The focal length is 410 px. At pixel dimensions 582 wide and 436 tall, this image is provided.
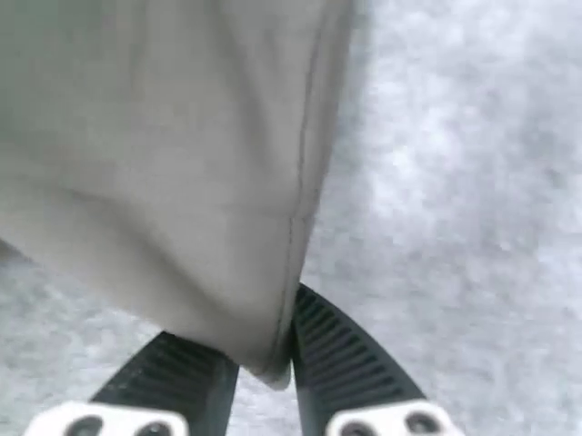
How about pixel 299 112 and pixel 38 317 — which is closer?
pixel 299 112

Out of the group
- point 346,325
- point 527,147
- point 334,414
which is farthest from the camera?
point 527,147

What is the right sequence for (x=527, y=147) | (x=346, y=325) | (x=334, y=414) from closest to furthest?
(x=334, y=414) < (x=346, y=325) < (x=527, y=147)

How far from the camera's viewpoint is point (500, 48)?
0.408 feet

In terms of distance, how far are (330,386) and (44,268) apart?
0.113 metres

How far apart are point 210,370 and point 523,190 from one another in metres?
0.119

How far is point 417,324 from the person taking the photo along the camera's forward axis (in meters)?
0.162

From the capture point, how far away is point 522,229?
0.489 feet

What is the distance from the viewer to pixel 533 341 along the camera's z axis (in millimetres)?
169

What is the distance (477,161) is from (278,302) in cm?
8.1

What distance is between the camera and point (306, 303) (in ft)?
0.388

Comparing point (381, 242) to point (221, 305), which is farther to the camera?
point (381, 242)

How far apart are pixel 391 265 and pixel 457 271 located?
0.026m

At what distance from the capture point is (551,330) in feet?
0.548

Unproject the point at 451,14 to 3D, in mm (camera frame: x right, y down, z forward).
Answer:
(44, -60, 120)

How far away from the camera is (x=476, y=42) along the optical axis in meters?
0.123

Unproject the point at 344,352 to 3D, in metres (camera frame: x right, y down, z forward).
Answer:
(0.010, 0.032, 0.097)

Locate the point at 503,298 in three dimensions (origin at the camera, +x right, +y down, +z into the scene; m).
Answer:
(0.079, 0.031, 0.160)

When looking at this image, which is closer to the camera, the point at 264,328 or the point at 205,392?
the point at 205,392

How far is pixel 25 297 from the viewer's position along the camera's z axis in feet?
0.486

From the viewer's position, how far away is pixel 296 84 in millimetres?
123

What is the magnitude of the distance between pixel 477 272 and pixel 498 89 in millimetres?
66
